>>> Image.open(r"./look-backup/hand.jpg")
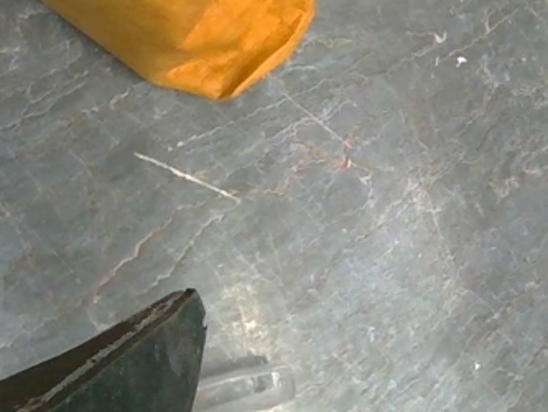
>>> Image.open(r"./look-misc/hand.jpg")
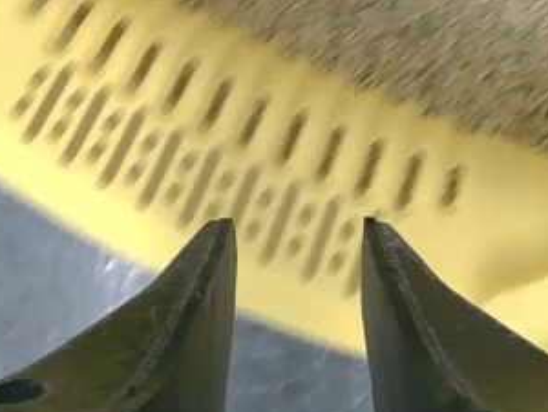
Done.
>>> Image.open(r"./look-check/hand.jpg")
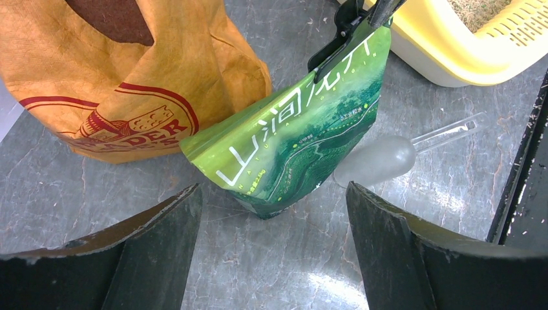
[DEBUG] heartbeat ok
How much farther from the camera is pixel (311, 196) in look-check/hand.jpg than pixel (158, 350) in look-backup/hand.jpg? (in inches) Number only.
11

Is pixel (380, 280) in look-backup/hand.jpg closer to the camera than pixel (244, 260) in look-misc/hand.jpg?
No

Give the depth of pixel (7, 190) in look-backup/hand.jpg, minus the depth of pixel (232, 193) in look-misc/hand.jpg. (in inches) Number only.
7

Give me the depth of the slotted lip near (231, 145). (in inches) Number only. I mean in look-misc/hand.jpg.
9

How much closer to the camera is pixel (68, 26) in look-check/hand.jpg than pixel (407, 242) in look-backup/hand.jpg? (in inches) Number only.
10

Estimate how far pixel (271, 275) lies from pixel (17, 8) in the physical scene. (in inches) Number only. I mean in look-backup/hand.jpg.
8

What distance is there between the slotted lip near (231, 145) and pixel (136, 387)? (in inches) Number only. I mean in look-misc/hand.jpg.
6

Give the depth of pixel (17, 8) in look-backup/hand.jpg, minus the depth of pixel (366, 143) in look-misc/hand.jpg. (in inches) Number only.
8

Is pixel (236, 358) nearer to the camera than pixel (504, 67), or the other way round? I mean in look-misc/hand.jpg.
pixel (504, 67)

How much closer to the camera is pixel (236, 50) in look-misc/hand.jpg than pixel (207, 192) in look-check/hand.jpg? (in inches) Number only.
7

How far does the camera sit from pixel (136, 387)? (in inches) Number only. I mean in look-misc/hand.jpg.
3

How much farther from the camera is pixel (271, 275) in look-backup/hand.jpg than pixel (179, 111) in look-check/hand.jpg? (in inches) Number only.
8

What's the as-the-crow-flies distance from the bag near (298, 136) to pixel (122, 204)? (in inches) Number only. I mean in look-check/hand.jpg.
12

